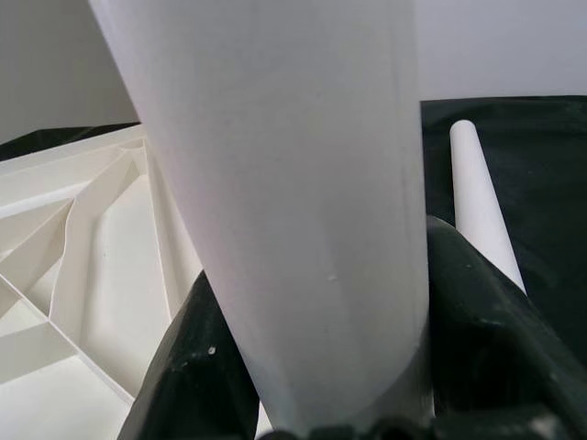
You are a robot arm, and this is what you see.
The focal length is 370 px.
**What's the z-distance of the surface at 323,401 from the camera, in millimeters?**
61 mm.

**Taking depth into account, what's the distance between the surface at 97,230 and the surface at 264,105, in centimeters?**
40.2 cm.

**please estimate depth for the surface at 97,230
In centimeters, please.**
39.8 cm.

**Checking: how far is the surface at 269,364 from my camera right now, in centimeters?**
6.1 cm.

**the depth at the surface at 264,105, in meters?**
0.057 m.

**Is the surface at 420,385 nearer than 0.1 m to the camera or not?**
Yes.

